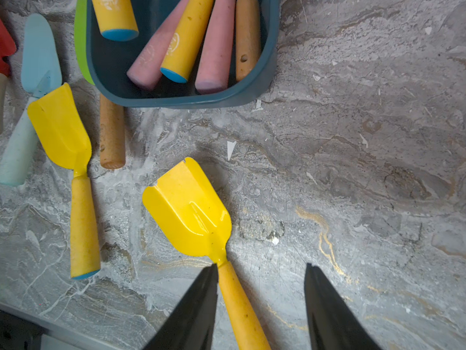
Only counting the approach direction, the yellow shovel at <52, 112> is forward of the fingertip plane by 7 inches.
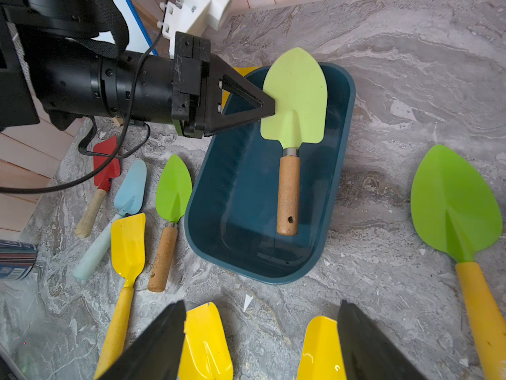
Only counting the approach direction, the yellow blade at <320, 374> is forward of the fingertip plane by 2 inches.
